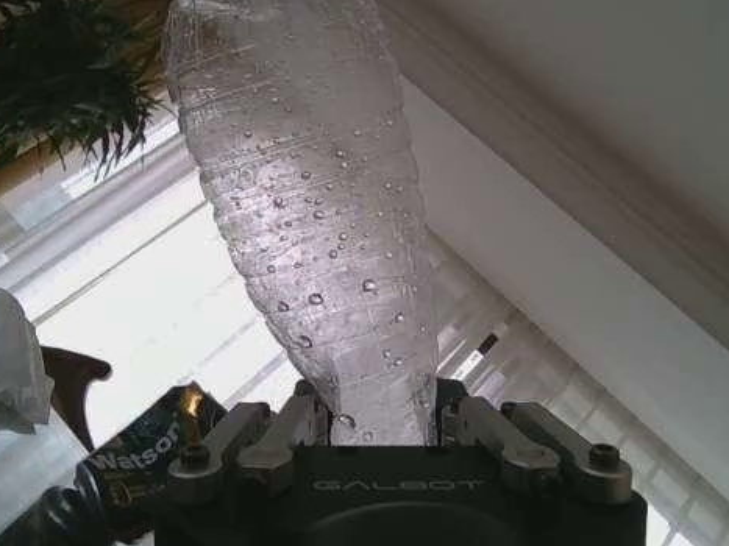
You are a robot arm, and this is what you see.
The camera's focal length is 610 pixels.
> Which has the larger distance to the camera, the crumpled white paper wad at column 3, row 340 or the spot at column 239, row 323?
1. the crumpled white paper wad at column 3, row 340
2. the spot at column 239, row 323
2. the spot at column 239, row 323
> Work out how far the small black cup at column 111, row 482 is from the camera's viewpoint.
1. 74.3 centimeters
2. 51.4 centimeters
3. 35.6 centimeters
3. 35.6 centimeters
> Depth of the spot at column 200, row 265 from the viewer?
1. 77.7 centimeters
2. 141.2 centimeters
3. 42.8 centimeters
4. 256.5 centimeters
4. 256.5 centimeters
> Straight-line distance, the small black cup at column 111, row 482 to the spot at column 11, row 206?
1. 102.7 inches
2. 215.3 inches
1. 102.7 inches
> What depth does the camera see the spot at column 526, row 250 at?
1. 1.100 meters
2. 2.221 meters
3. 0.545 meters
2. 2.221 meters
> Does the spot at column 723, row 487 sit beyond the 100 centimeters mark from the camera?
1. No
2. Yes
2. Yes
